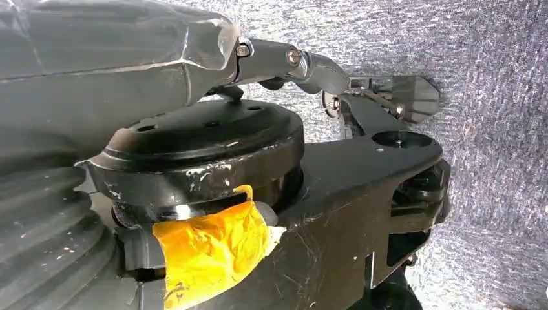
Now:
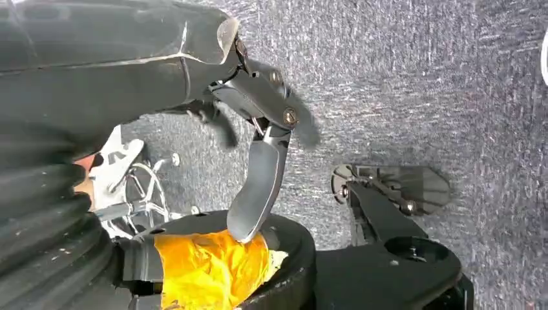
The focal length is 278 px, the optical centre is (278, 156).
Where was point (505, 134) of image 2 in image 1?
[505, 36]
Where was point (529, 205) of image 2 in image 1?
[514, 109]
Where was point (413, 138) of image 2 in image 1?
[409, 45]
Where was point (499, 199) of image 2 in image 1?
[486, 105]
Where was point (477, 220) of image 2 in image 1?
[462, 127]
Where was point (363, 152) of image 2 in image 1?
[356, 62]
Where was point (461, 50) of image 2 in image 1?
out of view
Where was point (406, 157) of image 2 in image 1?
[399, 66]
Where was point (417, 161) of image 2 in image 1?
[410, 71]
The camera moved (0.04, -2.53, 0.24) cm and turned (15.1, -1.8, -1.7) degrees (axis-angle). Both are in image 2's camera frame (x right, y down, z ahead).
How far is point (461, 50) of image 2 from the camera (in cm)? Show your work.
Same point in image 1: out of view, so can't triangulate
Estimated depth ≈ 48.5 cm
